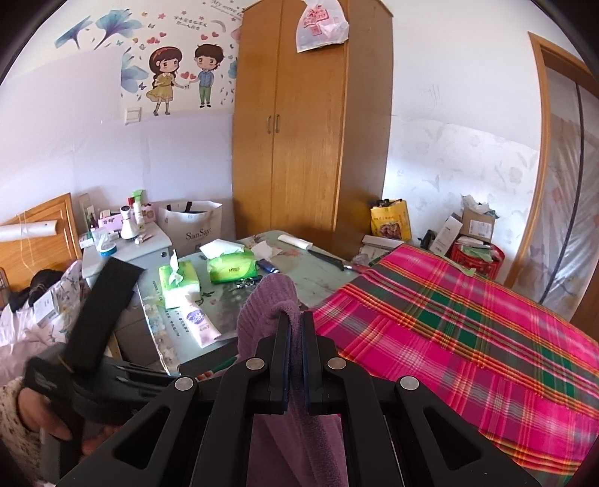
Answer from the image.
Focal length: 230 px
1. Kindly provide the distance between the surface at column 328, row 254 and the tall wooden wardrobe at pixel column 307, row 124.
A. 33.6 centimetres
B. 118.6 centimetres
C. 222.6 centimetres
D. 63.2 centimetres
D. 63.2 centimetres
2. How long would a straight line from the cluttered table at pixel column 322, row 277 to the surface at column 205, row 238 be?
A. 136.5 centimetres
B. 84.9 centimetres
B. 84.9 centimetres
3. Seen from the camera, which is farther off, the tall wooden wardrobe at pixel column 307, row 124 or the cluttered table at pixel column 322, row 277?
A. the cluttered table
B. the tall wooden wardrobe
B. the tall wooden wardrobe
